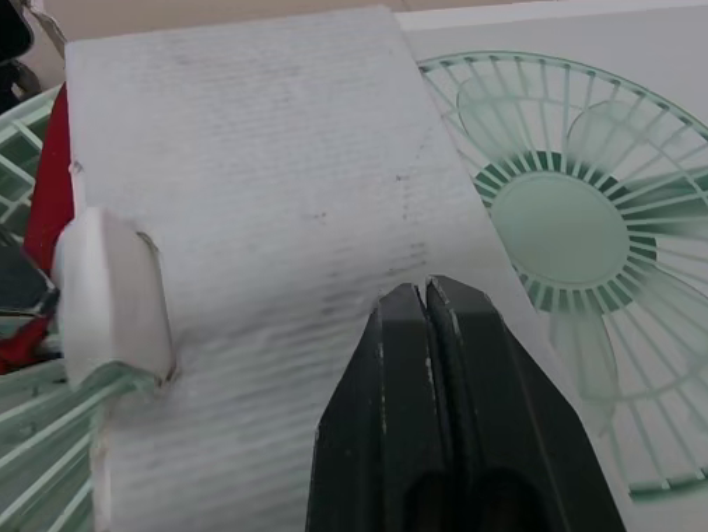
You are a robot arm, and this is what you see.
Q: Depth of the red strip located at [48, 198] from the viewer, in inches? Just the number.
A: 4.4
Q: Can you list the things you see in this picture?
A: There's a dark gripper, a white cardboard box with a fan pictured on it, a rounded white object, something red, and some pale green slatted parts.
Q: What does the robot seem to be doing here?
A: Reaching toward a white cardboard box
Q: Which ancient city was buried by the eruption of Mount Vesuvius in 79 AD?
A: Pompeii
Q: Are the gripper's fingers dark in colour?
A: Yes, they're black
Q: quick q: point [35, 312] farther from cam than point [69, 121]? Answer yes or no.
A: no
